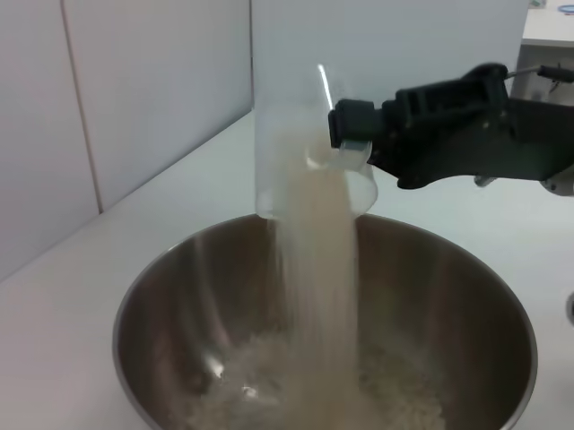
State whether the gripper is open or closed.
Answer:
The gripper is closed around a clear container.
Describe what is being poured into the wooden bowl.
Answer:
The bowl is shiny metal, not wooden, and pale, rice-like grains are being poured into it.
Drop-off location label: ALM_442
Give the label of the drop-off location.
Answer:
ALM_442
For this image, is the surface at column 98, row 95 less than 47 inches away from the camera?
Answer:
yes
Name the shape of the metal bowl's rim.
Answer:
Round
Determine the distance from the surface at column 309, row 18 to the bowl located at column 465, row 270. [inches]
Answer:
22.7 inches
